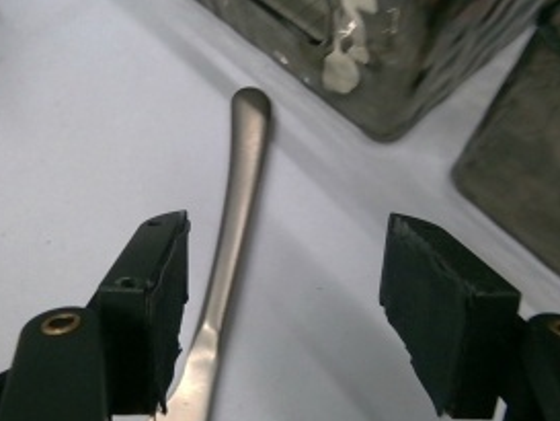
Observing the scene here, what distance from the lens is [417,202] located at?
0.176 m

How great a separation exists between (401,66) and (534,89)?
0.134 feet

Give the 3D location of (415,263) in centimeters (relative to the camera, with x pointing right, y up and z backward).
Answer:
(2.6, -1.0, -8.8)

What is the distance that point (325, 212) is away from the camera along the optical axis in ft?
0.581

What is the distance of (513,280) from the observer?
162mm

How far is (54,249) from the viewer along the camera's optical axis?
0.586 feet

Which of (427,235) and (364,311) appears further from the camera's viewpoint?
(364,311)

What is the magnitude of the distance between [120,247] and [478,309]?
14.3 centimetres

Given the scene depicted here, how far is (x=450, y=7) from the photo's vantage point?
0.423ft

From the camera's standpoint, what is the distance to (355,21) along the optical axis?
14.5 cm

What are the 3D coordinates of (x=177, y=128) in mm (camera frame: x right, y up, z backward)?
(-47, 37, -199)

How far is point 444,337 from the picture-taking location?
77 mm

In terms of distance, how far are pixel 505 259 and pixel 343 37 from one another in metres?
0.097

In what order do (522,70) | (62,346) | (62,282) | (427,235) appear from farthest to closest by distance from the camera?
(62,282) → (522,70) → (427,235) → (62,346)

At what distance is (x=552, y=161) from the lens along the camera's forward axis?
0.130 metres

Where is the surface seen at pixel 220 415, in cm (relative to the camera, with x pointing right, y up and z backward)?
(-2.0, -6.9, -14.9)

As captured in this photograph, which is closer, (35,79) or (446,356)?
(446,356)

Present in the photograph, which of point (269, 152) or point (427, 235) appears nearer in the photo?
point (427, 235)

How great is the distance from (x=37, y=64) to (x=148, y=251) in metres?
0.195

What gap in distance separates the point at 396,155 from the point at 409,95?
2.9cm

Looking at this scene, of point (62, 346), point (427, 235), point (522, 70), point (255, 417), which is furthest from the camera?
point (255, 417)

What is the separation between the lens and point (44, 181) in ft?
0.632

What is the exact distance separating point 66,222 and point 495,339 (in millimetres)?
168
